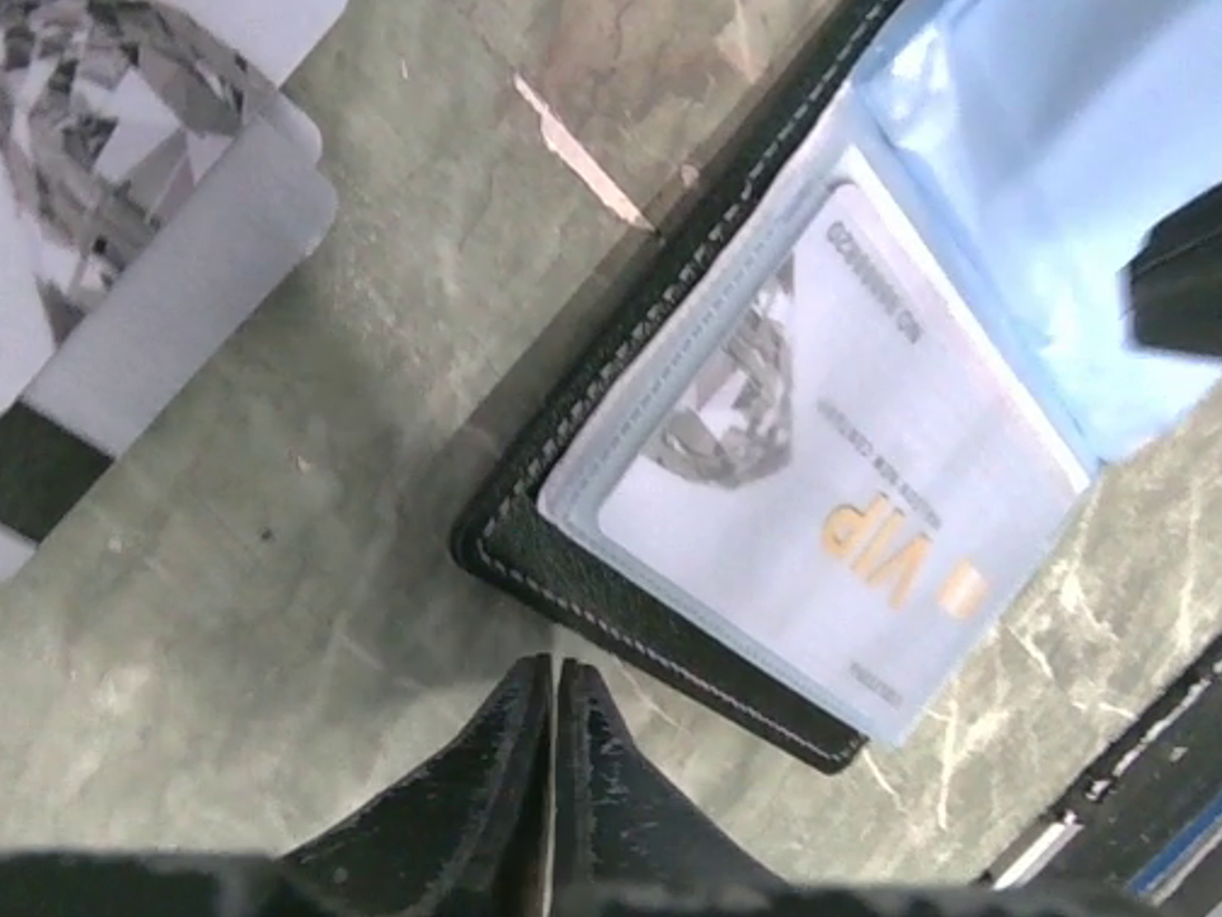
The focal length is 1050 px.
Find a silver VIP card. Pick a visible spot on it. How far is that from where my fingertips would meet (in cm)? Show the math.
Where the fingertips would meet: at (558, 682), depth ≈ 14.9 cm
Silver VIP card: at (828, 479), depth ≈ 15.1 cm
Ahead = object depth − fingertip depth = 15.1 − 14.9 = 0.2 cm
Right of the fingertips ≈ 3.9 cm
Down from the fingertips ≈ -2.9 cm
Total distance = √(ahead² + right² + down²) = √(0.2² + 3.9² + (-2.9)²) = 4.9 cm
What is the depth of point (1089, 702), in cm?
24.2
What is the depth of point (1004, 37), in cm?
12.8
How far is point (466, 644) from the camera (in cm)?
15.1
